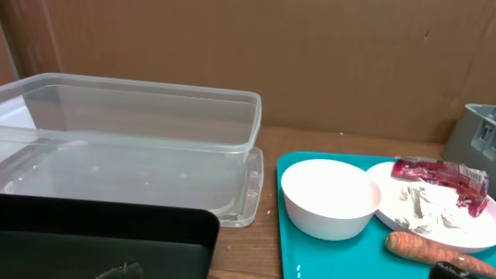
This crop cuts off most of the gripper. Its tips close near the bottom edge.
Q1. How far is the red wrapper at pixel x=444, y=174 displaced sideways from the gripper fingers?
a. left by 23.1 centimeters
b. right by 23.1 centimeters
A1. b. right by 23.1 centimeters

Q2. Is the gripper more to the left than the bowl at pixel x=332, y=192 is?
a. No
b. Yes
A2. b. Yes

Q3. Determine the axial distance between the fingertips and the bowl at pixel x=332, y=192.
a. 52.5 centimeters
b. 27.0 centimeters
A3. b. 27.0 centimeters

Q4. Along the approach vector, what's the offset from the TCP to the red wrapper at pixel x=444, y=174?
a. 58.5 centimeters
b. 31.8 centimeters
A4. b. 31.8 centimeters

